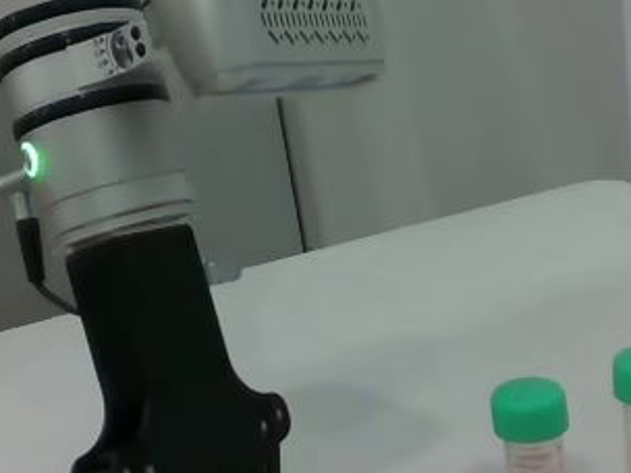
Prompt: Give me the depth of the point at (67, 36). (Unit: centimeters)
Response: 43.7

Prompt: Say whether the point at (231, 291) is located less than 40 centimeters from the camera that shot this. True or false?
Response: False

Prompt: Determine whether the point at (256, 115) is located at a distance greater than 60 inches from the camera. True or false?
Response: True

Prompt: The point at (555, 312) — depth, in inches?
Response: 28.3

